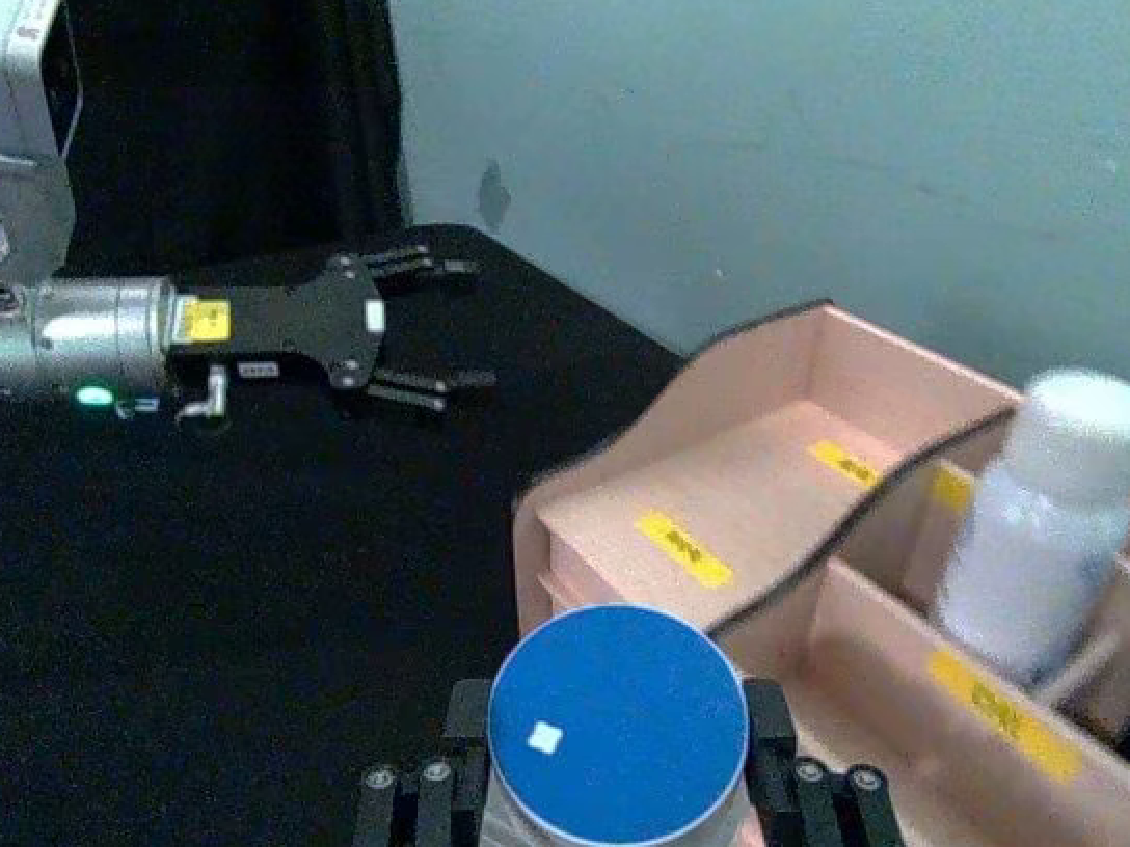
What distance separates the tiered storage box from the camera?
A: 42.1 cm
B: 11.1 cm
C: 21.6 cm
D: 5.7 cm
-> A
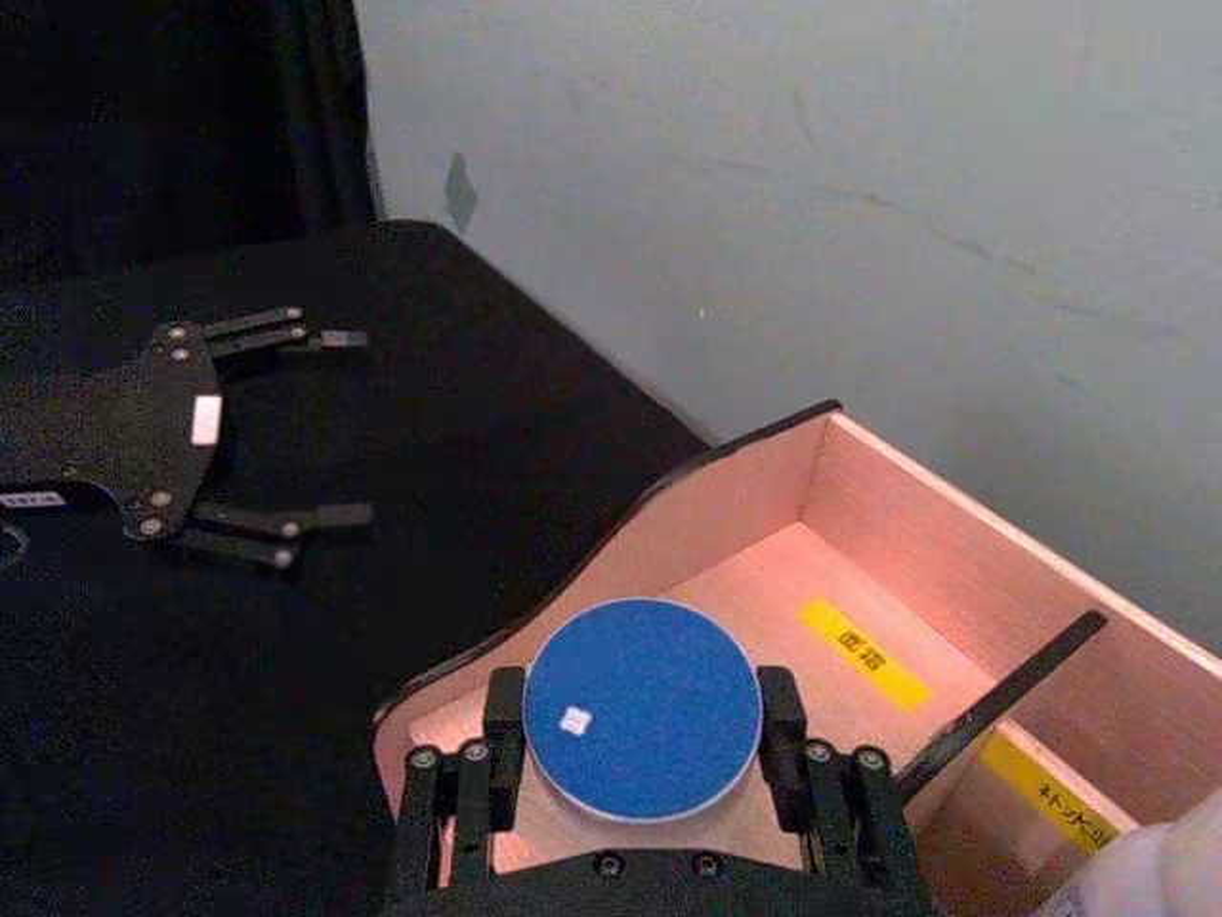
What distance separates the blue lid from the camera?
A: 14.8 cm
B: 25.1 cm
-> A
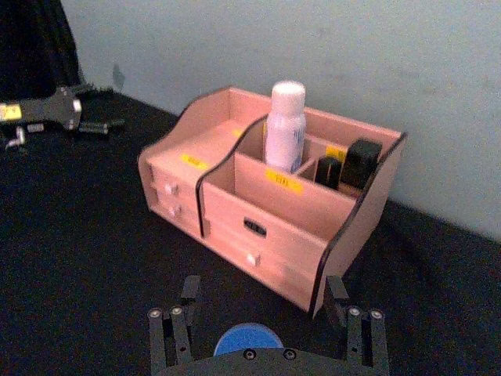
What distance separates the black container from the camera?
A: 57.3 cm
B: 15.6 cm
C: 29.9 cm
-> C
